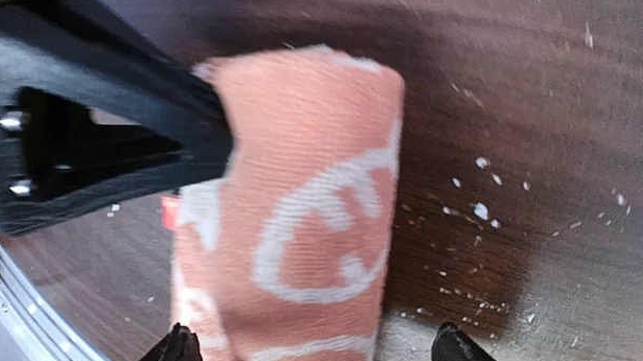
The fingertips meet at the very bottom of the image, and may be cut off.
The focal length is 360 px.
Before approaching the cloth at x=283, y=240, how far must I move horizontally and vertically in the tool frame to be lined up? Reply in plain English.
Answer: In the tool frame, pointing the fingers straight at the cloth at x=283, y=240 calls for a shift of 0.008 metres to the left and 0.030 metres up.
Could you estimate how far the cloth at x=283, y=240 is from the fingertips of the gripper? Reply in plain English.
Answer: From the end effector fingertips to the cloth at x=283, y=240 it is 0.033 metres.
